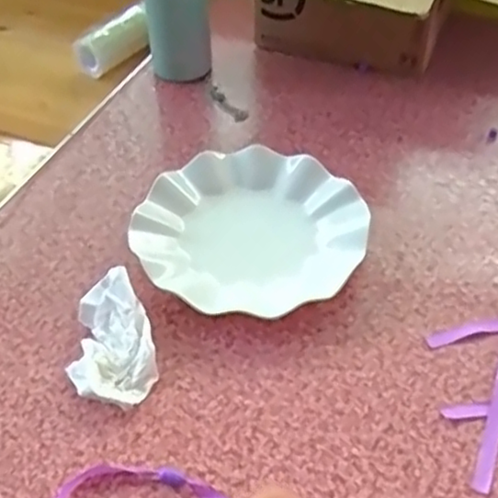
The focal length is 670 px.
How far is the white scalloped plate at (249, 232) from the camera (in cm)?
55.4
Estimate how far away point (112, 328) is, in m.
0.464
